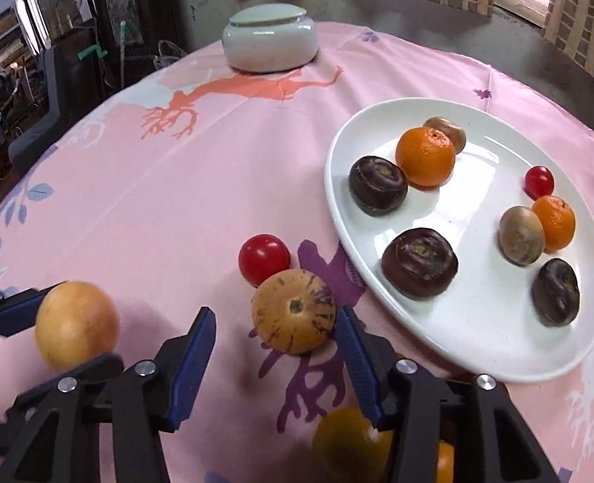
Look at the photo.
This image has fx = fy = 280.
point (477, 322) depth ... 14 cm
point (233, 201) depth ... 20 cm
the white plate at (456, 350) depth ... 10 cm
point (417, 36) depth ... 68 cm
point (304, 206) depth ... 19 cm
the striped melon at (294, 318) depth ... 12 cm
